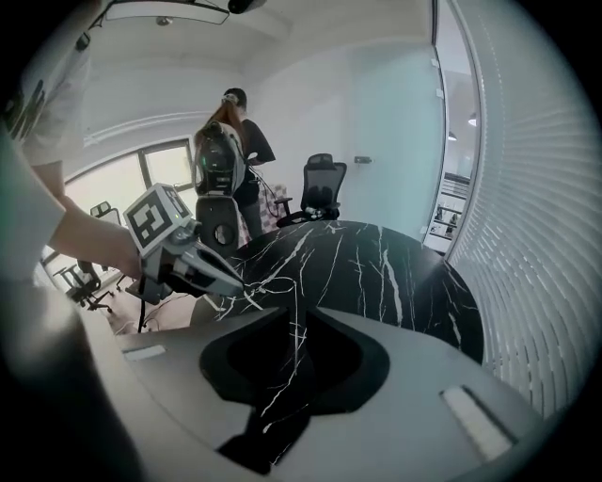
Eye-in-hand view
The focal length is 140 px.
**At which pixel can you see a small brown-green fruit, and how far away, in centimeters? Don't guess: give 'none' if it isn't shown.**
none

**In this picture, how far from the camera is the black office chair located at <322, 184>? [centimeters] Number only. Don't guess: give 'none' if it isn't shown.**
153.4

